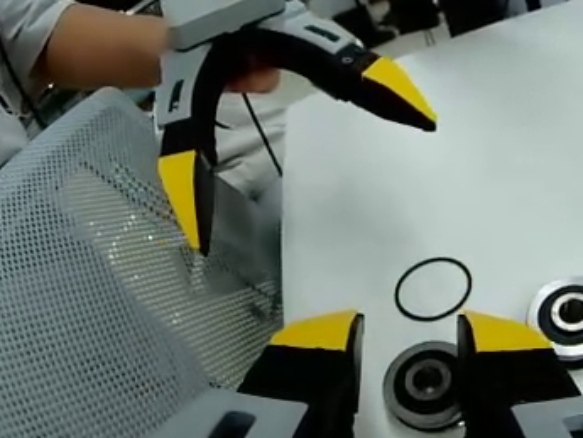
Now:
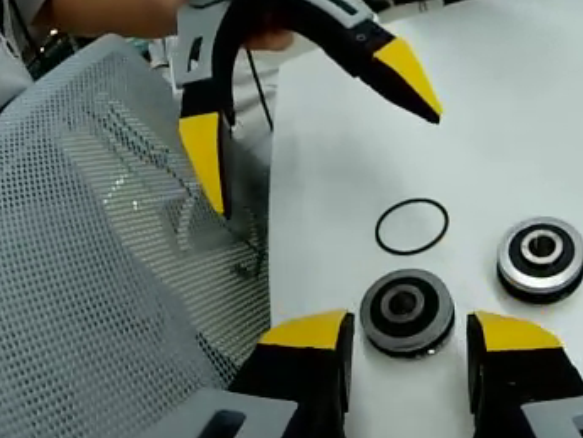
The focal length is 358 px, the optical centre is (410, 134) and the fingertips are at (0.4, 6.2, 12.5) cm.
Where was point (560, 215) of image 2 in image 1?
out of view
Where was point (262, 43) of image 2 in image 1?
[248, 83]
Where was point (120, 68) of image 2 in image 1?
[118, 123]
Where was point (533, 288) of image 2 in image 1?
[565, 356]
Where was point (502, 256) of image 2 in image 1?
[531, 323]
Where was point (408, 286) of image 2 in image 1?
[432, 361]
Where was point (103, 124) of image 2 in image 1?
[106, 180]
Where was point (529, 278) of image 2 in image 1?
[561, 346]
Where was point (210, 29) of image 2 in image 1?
[191, 71]
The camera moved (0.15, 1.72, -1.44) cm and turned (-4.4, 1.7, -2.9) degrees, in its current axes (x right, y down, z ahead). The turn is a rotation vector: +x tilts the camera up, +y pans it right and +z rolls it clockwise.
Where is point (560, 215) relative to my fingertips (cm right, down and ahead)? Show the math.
In image 1: out of view, so can't triangulate
Estimated depth ≈ 18.6 cm
Right of the camera ≈ 8.4 cm
Down from the camera ≈ 4.6 cm
Offset = (right, down, depth) - fingertips = (8.4, 4.6, 18.6) - (0.4, 6.2, 12.5) = (8.0, -1.6, 6.1) cm
Between the fingers? no
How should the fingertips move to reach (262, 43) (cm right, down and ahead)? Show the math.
In image 1: (248, 83)
Lens distortion: too large to triangulate
Estimated depth ≈ 23.2 cm
Right of the camera ≈ -10.5 cm
Down from the camera ≈ -6.5 cm
Offset = (right, down, depth) - fingertips = (-10.5, -6.5, 23.2) - (0.4, 6.2, 12.5) = (-10.9, -12.7, 10.7) cm
Between the fingers? no
